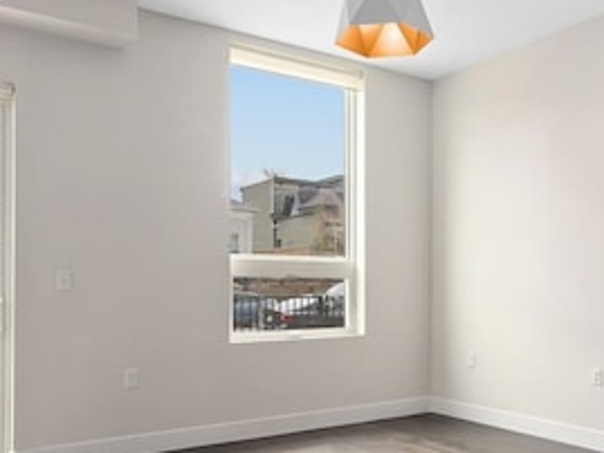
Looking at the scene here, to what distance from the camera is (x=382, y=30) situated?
10.2 feet

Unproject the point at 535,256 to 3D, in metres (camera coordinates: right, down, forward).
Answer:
(1.76, 0.23, 4.79)

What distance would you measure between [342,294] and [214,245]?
1249mm

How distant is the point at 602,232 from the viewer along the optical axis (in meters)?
4.29

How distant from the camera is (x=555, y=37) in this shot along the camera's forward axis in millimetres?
4770

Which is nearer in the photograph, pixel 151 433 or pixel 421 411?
pixel 151 433

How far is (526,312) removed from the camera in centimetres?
483

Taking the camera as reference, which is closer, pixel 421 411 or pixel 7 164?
pixel 7 164

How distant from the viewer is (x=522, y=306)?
4.88 meters

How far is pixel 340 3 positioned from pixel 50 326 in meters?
2.73

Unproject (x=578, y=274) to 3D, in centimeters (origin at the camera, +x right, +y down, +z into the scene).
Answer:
(195, 34, 445)

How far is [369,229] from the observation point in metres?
5.53

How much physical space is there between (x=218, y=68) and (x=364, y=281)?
1.97 m

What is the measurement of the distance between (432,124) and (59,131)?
9.98 ft

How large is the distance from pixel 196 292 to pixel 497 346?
2332 millimetres

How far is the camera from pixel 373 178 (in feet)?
18.3

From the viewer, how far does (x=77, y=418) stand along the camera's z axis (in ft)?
14.2

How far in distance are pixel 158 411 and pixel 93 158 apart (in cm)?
171

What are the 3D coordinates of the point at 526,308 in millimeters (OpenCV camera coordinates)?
(1712, 622, 4835)

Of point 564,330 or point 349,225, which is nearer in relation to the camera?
point 564,330

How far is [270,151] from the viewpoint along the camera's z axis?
534 cm
